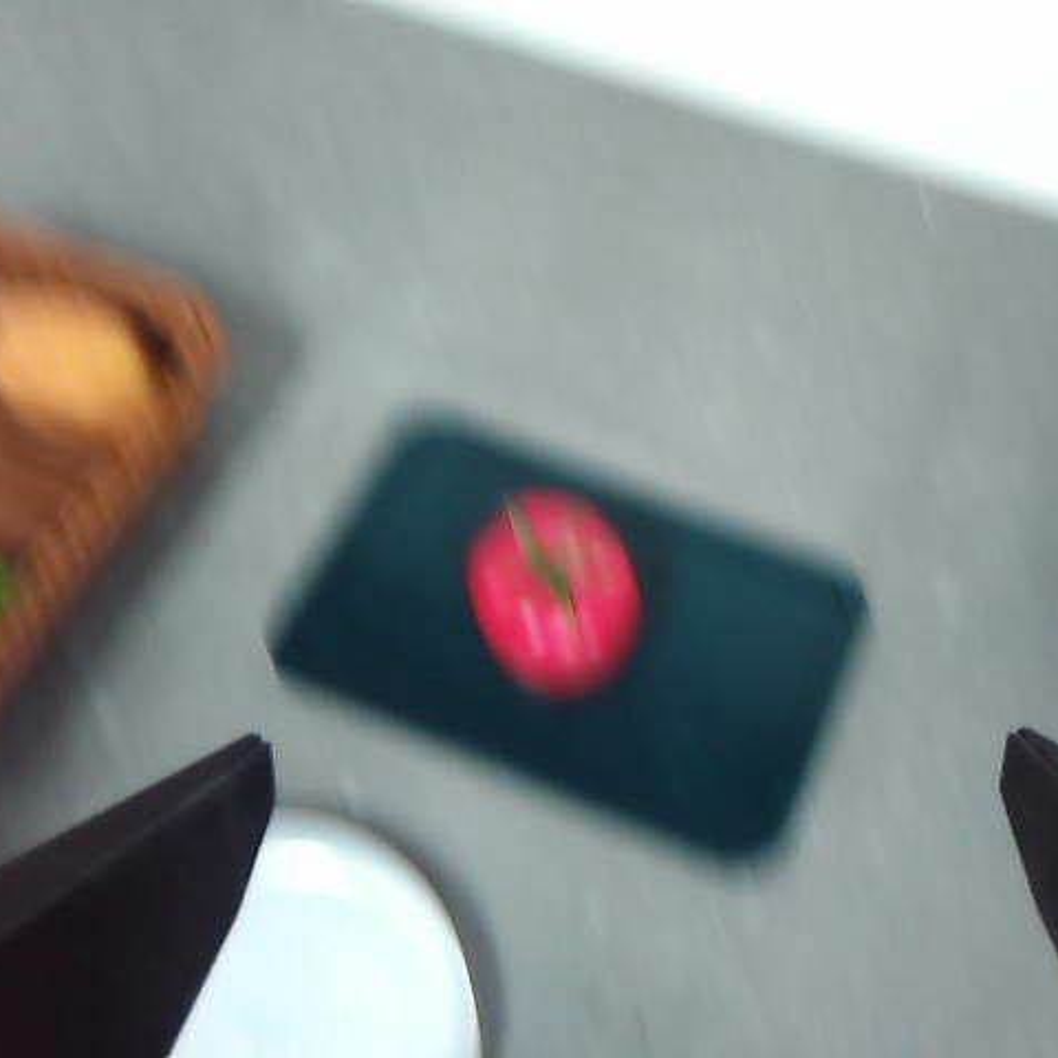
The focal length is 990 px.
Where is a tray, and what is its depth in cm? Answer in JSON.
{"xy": [730, 717], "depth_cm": 48.1}
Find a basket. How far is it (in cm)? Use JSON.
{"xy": [47, 463], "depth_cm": 50.9}
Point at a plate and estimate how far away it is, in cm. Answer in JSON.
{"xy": [344, 970], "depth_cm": 43.1}
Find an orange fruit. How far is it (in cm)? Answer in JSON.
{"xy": [65, 358], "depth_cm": 46.1}
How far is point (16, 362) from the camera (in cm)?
46.1
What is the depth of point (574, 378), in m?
0.550
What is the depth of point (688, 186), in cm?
60.4
